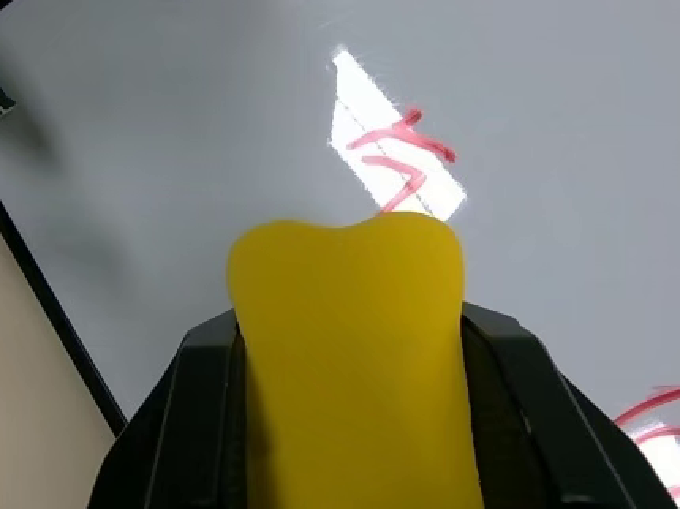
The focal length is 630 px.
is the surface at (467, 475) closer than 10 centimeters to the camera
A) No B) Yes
B)
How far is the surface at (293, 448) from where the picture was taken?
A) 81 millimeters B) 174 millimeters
A)
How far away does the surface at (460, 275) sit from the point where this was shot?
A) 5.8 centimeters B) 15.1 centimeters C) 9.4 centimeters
C)
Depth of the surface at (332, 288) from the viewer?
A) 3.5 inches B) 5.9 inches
A)
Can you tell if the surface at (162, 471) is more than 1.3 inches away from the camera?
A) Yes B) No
A)
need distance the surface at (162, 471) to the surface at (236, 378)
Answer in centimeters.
1.9 centimeters
